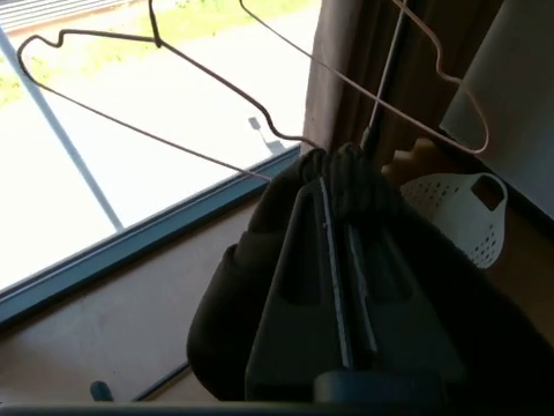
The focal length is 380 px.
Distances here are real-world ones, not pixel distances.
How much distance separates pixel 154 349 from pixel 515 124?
1.585 metres

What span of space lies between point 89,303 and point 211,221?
567 millimetres

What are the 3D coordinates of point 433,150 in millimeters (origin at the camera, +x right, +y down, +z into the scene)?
(758, -276, 1760)

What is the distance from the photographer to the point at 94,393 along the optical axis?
127.2 centimetres

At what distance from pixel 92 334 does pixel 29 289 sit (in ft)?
1.019

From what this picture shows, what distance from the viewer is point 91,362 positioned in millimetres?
1348

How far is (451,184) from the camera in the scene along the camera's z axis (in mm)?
1395

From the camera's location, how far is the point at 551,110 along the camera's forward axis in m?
1.232

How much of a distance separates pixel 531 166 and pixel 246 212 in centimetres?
118.9

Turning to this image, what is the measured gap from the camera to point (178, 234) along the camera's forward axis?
1.630 m

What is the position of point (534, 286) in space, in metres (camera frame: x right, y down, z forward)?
(1.060, 0.321, 1.453)

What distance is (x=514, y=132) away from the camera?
4.555 feet

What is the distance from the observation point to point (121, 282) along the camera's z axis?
1526 mm

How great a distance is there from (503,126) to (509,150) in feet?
0.335

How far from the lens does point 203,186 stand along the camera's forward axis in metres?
1.773

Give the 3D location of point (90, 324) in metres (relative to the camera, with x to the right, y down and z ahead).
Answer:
(-0.679, 0.427, 1.427)

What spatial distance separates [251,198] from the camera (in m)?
1.745

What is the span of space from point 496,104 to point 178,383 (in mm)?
1560
